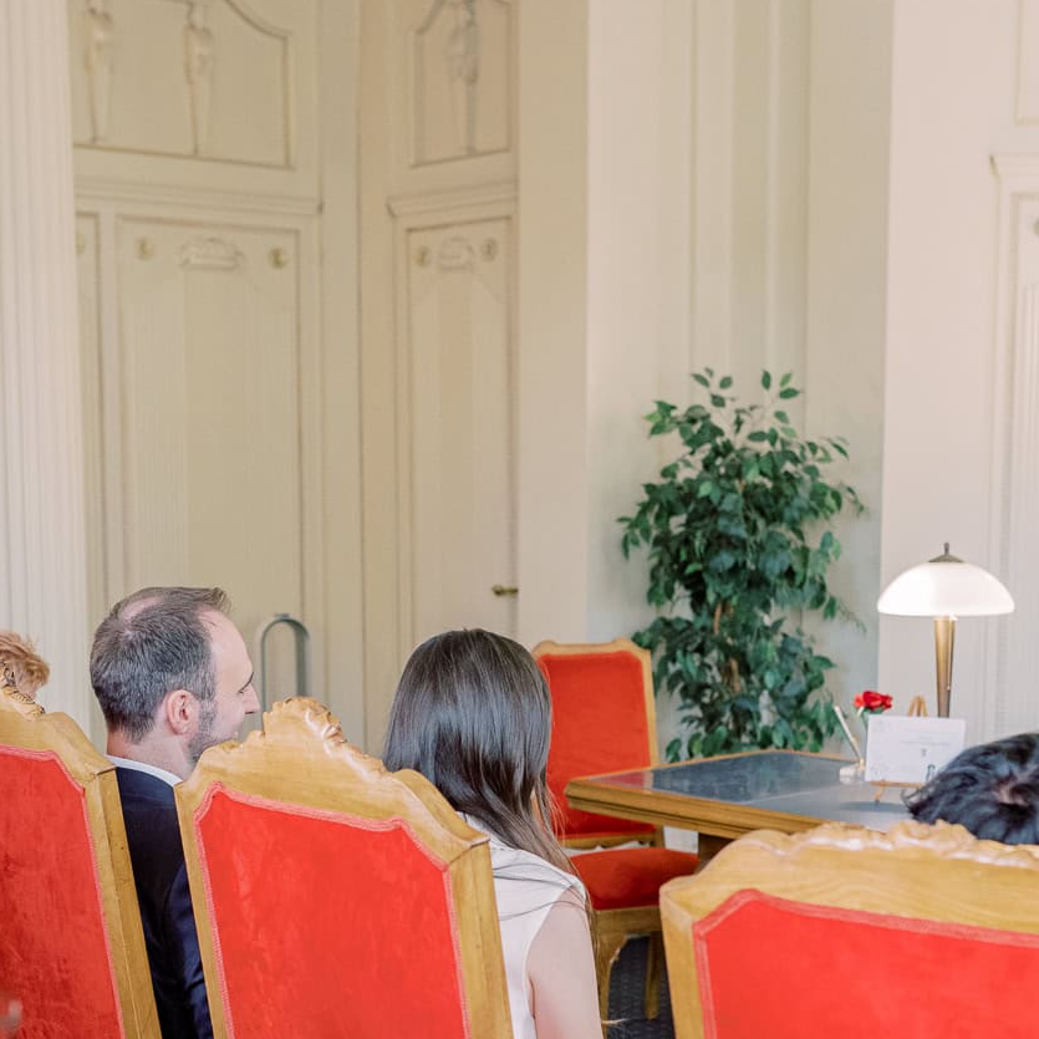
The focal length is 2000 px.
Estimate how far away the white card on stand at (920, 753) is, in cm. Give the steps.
Endpoints: (865, 746), (964, 746)
True span ≈ 21.9 cm
Span in pixels = 964 - 865 = 99 px
Distance from the camera = focal length · true span / span in pixels = 2000 · 21.9 / 99 = 442.4 cm
